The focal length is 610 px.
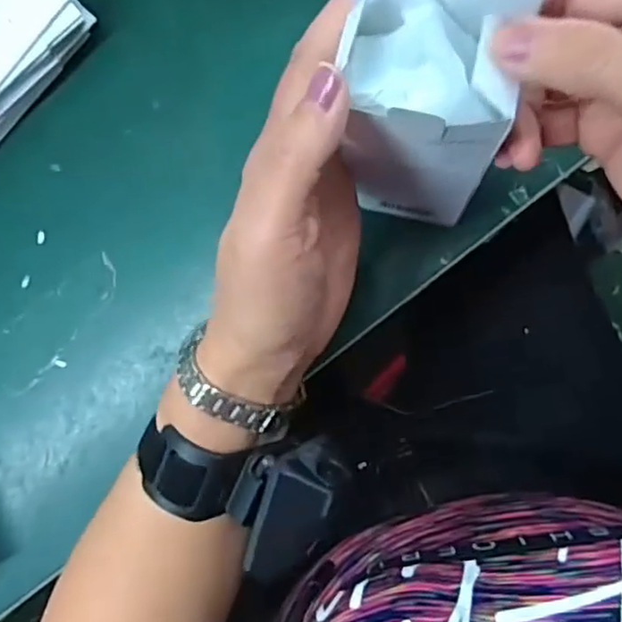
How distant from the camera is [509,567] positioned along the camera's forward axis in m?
0.25

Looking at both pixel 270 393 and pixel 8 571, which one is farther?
pixel 8 571

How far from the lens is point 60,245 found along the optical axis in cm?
39.7

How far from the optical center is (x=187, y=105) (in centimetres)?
38.7

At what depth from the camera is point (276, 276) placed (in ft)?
0.72

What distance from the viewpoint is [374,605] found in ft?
0.79

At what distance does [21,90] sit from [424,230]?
26.2 centimetres

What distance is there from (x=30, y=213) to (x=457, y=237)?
0.892 feet

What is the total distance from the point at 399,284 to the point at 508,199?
0.272ft

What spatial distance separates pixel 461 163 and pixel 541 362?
0.961ft

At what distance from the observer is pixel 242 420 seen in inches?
10.46

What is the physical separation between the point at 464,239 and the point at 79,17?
0.887 ft

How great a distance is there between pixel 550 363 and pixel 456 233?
179 millimetres

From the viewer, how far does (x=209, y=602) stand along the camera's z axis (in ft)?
0.99

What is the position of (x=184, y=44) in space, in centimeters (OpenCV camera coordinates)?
(-8.1, -17.6, 38.4)

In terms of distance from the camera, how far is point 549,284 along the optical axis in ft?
1.59

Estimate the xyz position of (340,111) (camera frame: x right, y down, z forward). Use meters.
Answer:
(0.010, -0.067, 0.195)

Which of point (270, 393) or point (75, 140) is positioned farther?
point (75, 140)

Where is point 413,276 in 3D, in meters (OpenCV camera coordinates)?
(0.063, -0.024, 0.368)

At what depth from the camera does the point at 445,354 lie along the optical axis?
20.61 inches
